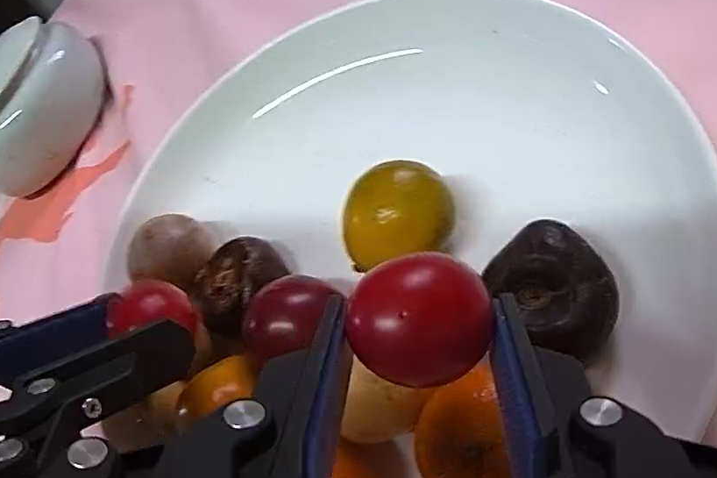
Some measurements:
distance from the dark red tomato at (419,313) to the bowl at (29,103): 12.9 inches
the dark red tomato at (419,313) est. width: 1.2 inches
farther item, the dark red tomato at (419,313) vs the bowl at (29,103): the bowl
